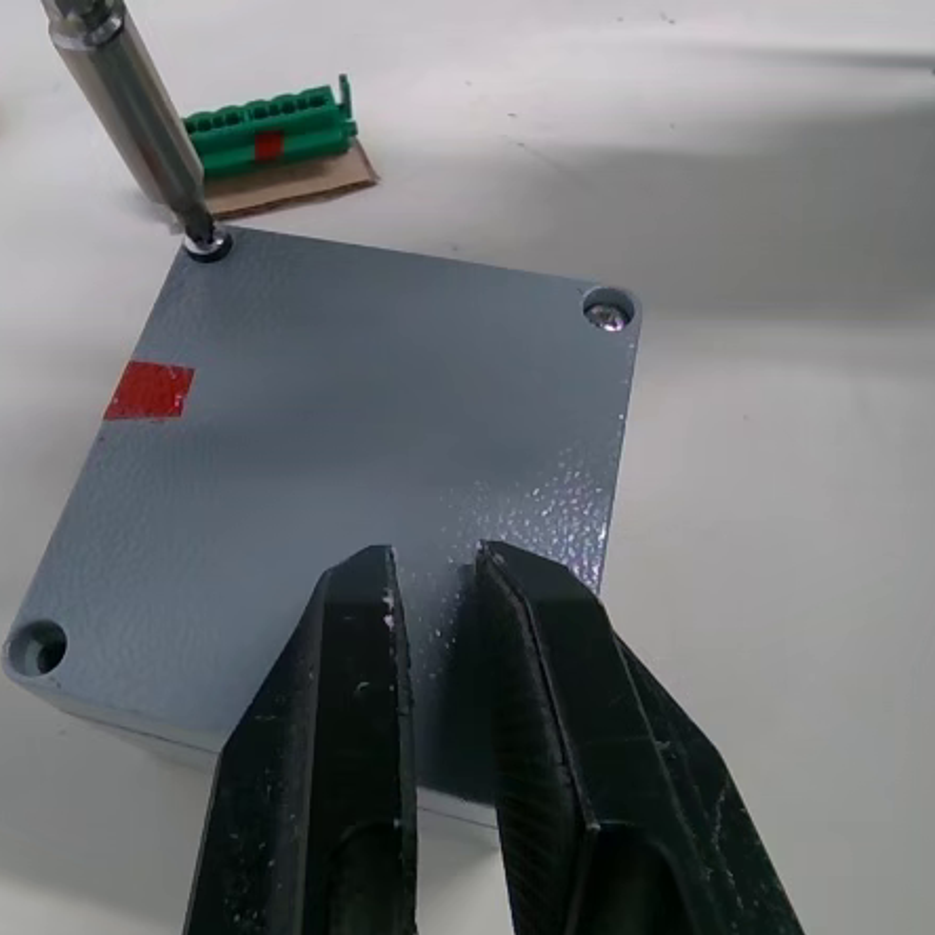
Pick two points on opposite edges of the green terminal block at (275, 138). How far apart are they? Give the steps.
True size ≈ 1.5 cm
Edges: (266, 102), (281, 161)
Size in pixels = √((281 - 266)² + (161 - 102)²) = 61 px
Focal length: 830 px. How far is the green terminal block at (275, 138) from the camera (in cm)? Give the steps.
Depth = focal length × true size / size in pixels = 830 × 1.5 / 61 = 20.4 cm
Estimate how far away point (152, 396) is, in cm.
11.3
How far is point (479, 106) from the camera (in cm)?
22.9
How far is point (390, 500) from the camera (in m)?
0.106
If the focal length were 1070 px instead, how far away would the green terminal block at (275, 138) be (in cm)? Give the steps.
Depth = focal length × true size / size in pixels = 1070 × 1.5 / 61 = 26.3 cm
